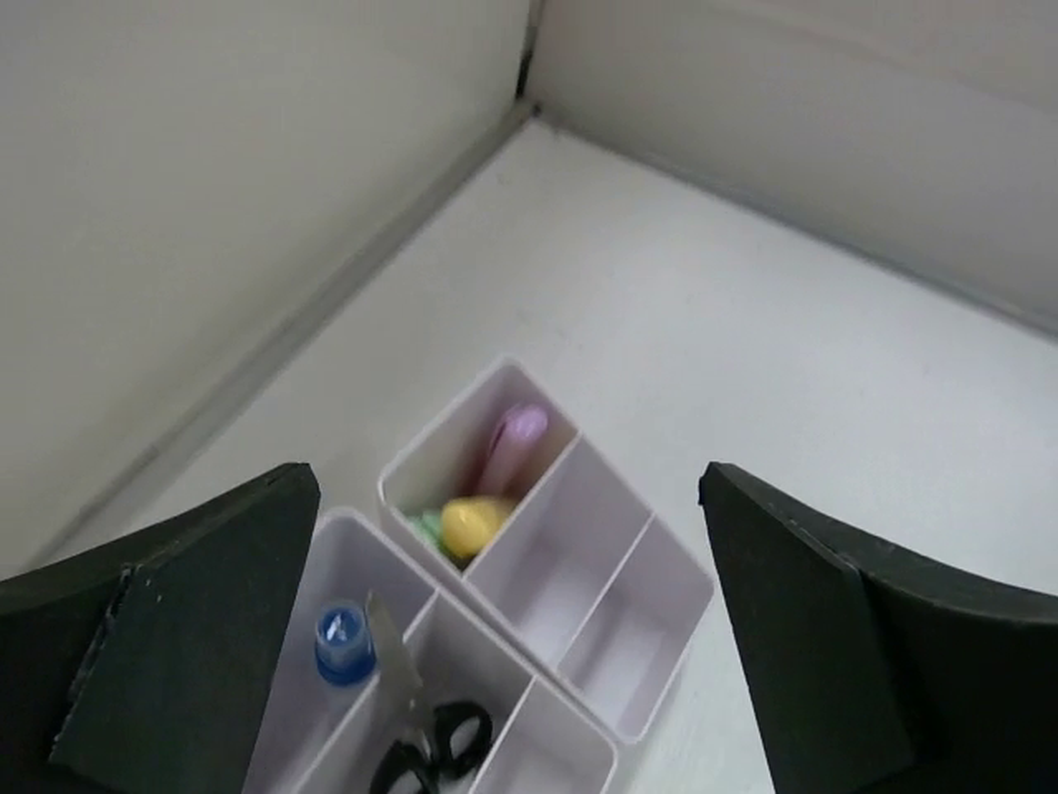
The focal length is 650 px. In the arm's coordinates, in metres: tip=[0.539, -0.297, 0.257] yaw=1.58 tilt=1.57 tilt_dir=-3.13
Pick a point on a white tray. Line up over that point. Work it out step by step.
White tray: at (615, 632)
Where the gripper would land: (458, 696)
Error right in the image ≈ 0.089 m
Error up in the image ≈ 0.051 m
Image right, in the arm's axes = (cos(yaw), sin(yaw)) = (cos(1.58), sin(1.58)) = (-0.009, 1.000)
Image up, in the arm's axes = (-sin(yaw), cos(yaw)) = (-1.000, -0.009)
Move = error right * image right + error up * image up = 0.089 * (-0.009, 1.000) + 0.051 * (-1.000, -0.009) = (-0.052, 0.089) m
New position = tip + move = (0.539, -0.297) + (-0.052, 0.089) = (0.487, -0.208) m
Length of the move = sqrt((-0.052)^2 + 0.089^2) = 0.103 m
Lined up to begin with (within 0.02 m)? 0.103 >= 0.02, so no
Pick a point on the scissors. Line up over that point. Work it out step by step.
Scissors: at (427, 753)
Where the gripper would land: (458, 696)
Error right in the image ≈ -0.012 m
Error up in the image ≈ -0.023 m
Image right, in the arm's axes = (cos(yaw), sin(yaw)) = (cos(1.58), sin(1.58)) = (-0.009, 1.000)
Image up, in the arm's axes = (-sin(yaw), cos(yaw)) = (-1.000, -0.009)
Move = error right * image right + error up * image up = -0.012 * (-0.009, 1.000) + (-0.023) * (-1.000, -0.009) = (0.023, -0.012) m
New position = tip + move = (0.539, -0.297) + (0.023, -0.012) = (0.562, -0.309) m
Length of the move = sqrt(0.023^2 + (-0.012)^2) = 0.026 m
Lined up to begin with (within 0.02 m)? 0.026 >= 0.02, so no
